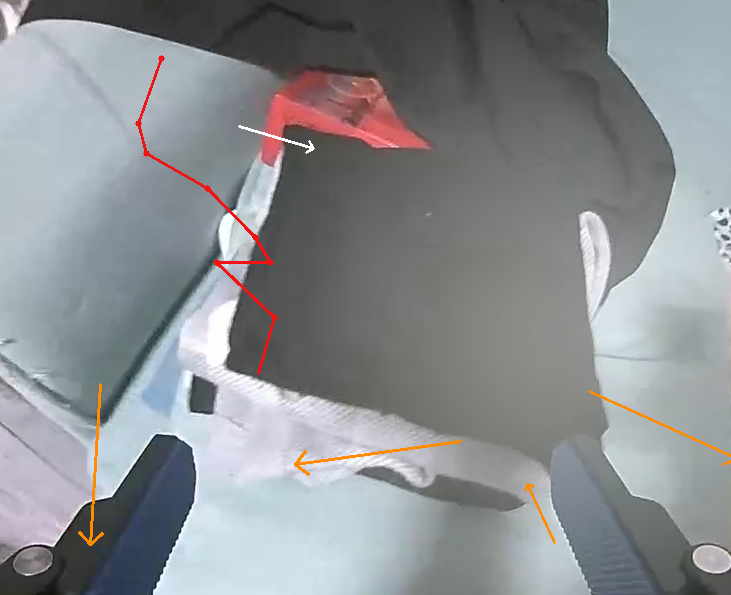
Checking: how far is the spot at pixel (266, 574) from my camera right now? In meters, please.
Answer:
0.332 m
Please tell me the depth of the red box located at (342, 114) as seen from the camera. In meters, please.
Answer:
0.396 m
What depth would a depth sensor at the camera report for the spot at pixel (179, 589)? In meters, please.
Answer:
0.334 m
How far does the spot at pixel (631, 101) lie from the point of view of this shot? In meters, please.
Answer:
0.352 m
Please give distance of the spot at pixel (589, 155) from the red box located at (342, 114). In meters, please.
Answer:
0.175 m
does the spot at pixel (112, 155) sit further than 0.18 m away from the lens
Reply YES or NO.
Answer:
YES
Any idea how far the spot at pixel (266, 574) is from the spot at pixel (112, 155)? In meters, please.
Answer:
0.295 m
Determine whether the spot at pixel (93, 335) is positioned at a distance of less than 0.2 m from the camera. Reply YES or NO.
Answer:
NO
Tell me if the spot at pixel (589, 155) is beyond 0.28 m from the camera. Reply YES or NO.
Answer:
YES
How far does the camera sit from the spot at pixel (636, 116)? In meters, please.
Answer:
0.352 m
